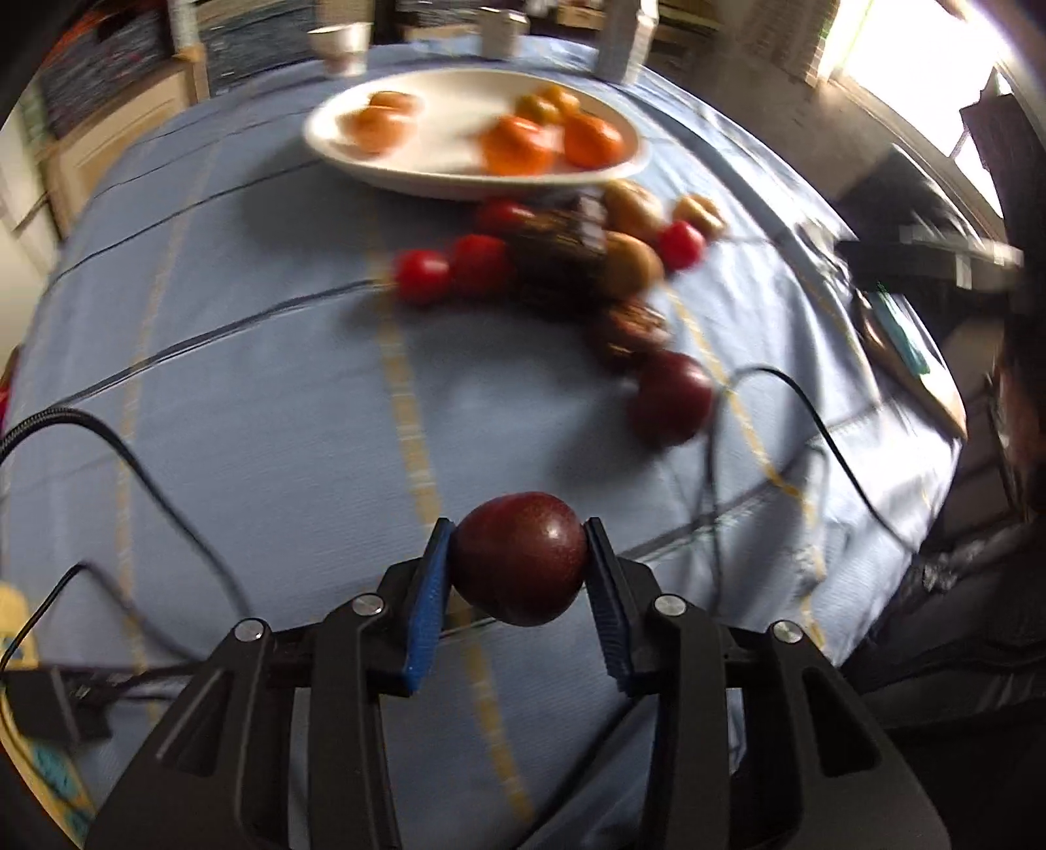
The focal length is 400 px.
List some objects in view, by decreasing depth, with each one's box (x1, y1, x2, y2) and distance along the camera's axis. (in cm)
- orange fruit: [537, 84, 580, 118], 25.9 cm
- orange fruit: [515, 95, 562, 126], 23.7 cm
- white oval plate: [303, 68, 649, 200], 23.3 cm
- brown potato: [369, 91, 423, 117], 23.2 cm
- orange fruit: [563, 113, 625, 170], 22.3 cm
- brown potato: [673, 194, 727, 241], 21.5 cm
- red tomato: [658, 220, 706, 271], 20.5 cm
- brown potato: [338, 106, 416, 155], 20.2 cm
- brown potato: [603, 180, 667, 245], 19.5 cm
- red tomato: [476, 199, 535, 235], 19.4 cm
- orange fruit: [479, 115, 556, 177], 19.3 cm
- red tomato: [450, 234, 513, 298], 17.4 cm
- red tomato: [395, 250, 452, 306], 17.0 cm
- brown potato: [599, 231, 664, 301], 15.6 cm

